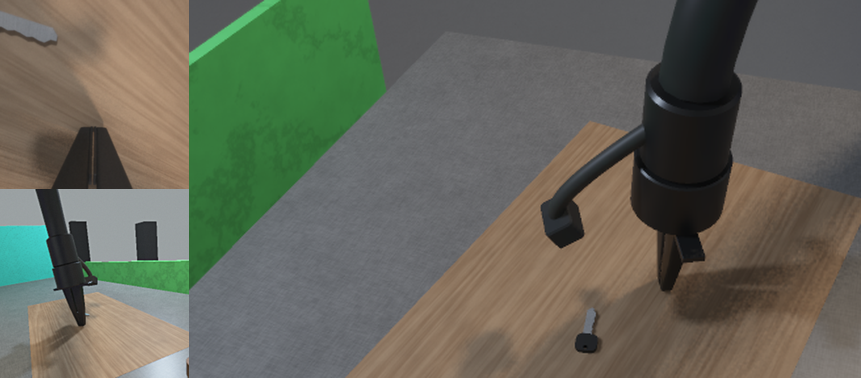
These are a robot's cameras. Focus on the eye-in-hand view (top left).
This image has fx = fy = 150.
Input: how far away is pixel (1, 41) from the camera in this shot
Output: around 0.083 m
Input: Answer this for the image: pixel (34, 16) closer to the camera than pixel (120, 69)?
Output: yep
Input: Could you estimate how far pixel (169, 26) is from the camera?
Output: around 0.091 m
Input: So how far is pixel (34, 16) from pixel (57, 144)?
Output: around 0.093 m
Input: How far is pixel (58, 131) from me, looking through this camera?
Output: around 0.119 m
